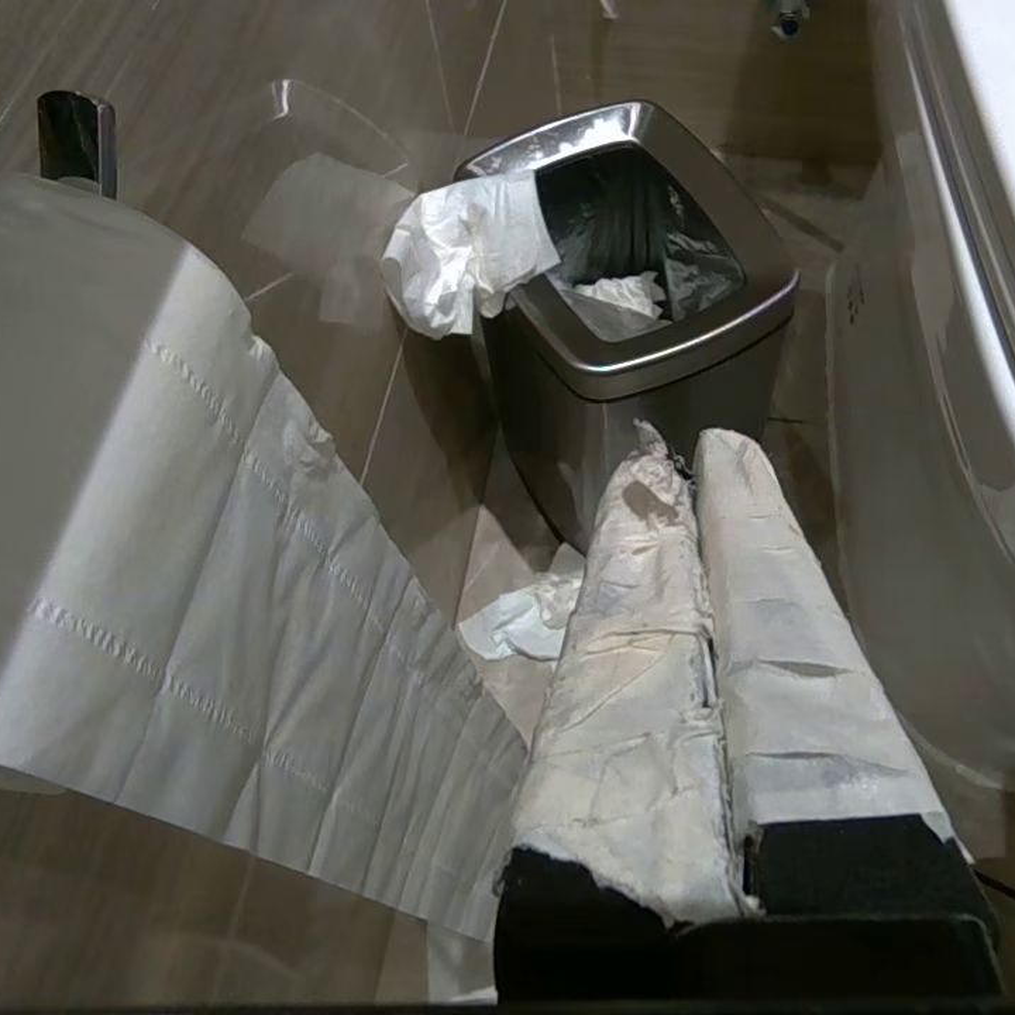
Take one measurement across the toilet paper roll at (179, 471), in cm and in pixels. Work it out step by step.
True size ~ 9.9 cm
Endpoints: (83, 792), (234, 291)
Size in the image = sqrt((234 - 83)**2 + (792 - 291)**2) = 523 px
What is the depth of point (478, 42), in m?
0.68
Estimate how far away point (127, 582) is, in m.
0.16
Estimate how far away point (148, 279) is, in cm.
16.7
